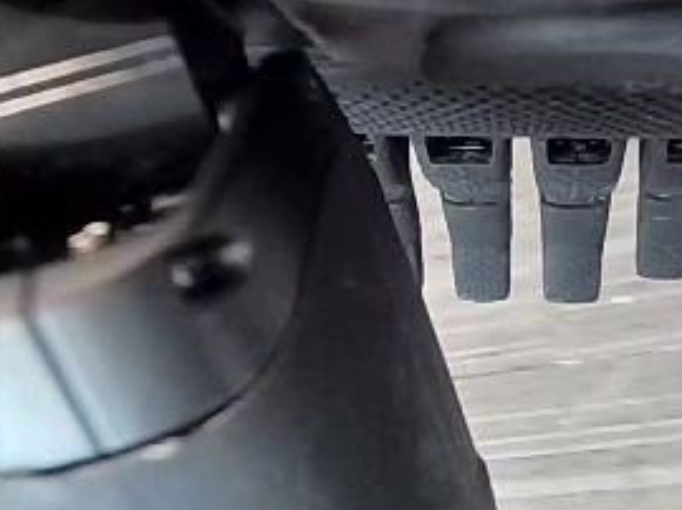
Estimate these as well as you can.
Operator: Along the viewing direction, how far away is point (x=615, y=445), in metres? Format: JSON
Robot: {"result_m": 0.64}
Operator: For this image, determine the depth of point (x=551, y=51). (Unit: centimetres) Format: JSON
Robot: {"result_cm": 7}
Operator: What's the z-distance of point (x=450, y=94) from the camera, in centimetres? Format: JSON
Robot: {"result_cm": 8}
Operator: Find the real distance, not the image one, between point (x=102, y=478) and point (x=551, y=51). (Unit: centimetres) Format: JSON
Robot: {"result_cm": 5}
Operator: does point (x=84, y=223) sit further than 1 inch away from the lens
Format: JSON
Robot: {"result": true}
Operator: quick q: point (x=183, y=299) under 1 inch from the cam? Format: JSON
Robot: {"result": false}
